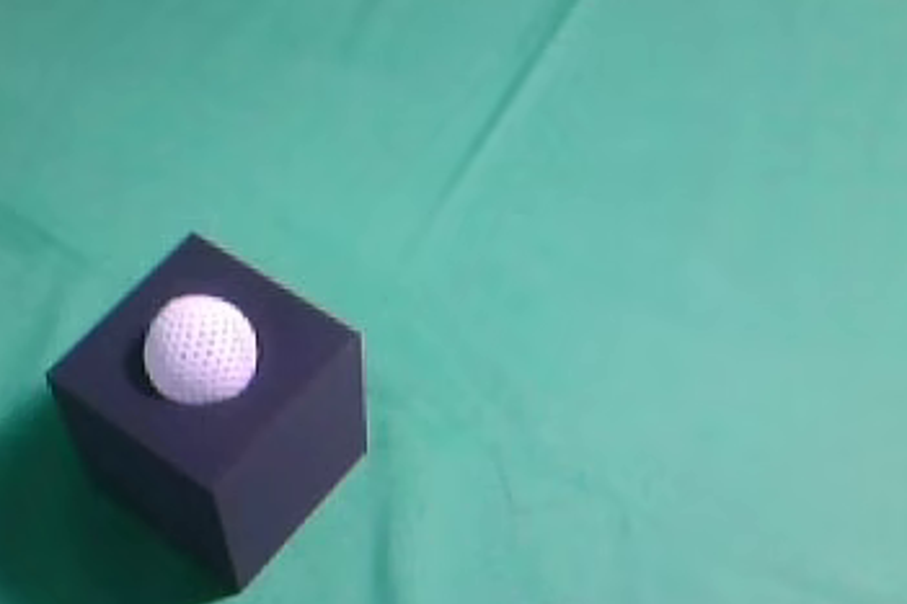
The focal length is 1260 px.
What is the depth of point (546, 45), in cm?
63.5
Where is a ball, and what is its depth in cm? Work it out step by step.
Position in the image: (205, 349)
Opposite edges: (143, 351), (257, 351)
Span in the image = 257 - 143 = 114 px
Real span: about 4.0 cm
Distance from the camera = focal length * real span / span in the image = 1260 * 4.0 / 114 = 44.2 cm
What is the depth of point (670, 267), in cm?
55.6
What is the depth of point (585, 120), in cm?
60.6
